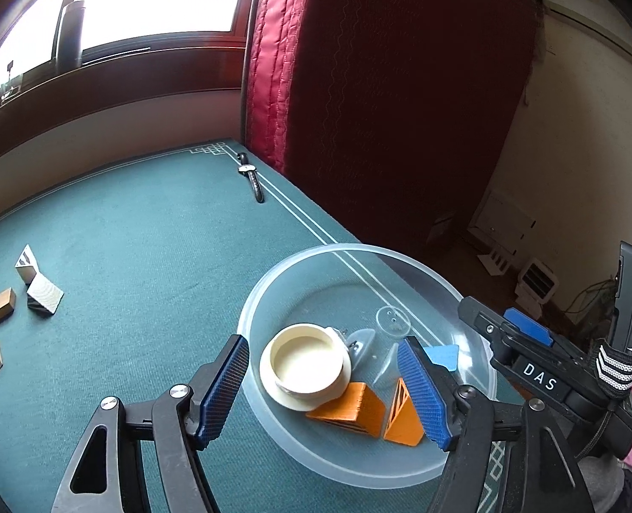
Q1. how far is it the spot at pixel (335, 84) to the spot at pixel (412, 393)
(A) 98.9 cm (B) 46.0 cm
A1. B

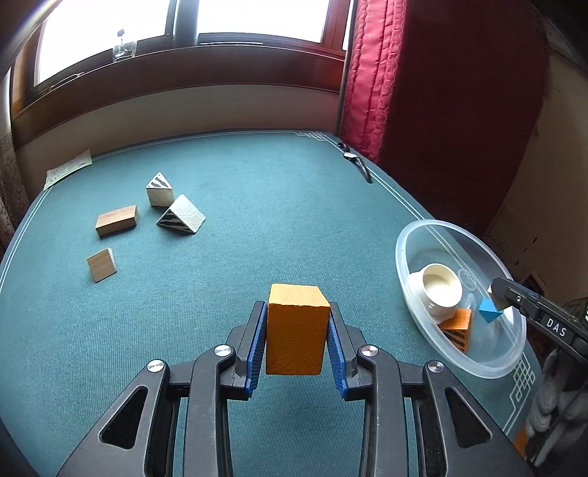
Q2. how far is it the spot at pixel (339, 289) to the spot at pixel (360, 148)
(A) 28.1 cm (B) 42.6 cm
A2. B

